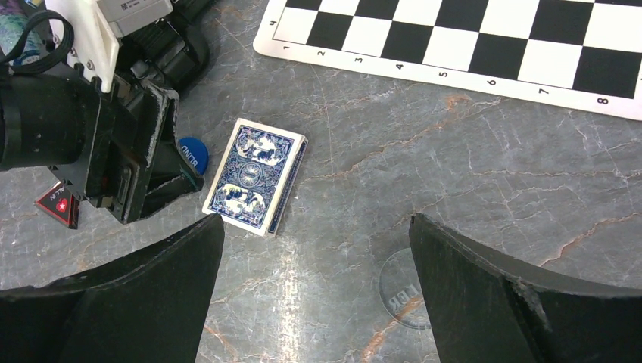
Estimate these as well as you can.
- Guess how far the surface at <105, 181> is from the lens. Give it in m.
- ~0.222 m.
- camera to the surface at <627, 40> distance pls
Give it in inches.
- ~9.4 in.
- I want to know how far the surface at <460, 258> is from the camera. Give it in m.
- ~0.095 m.
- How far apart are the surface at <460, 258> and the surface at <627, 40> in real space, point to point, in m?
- ~0.264 m.
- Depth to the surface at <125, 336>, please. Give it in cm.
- ~7.3 cm.
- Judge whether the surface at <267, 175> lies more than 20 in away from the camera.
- No.
